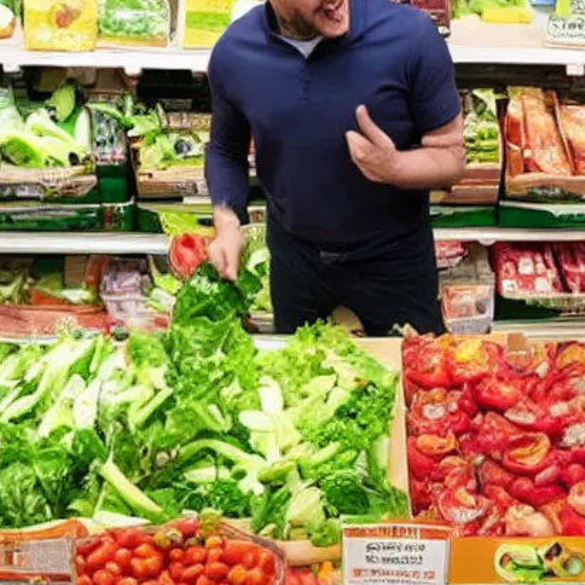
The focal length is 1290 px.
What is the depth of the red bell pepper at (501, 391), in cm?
260.5
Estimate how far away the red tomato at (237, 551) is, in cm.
221.7
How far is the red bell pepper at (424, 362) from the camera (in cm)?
273.6
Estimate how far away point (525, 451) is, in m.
2.443
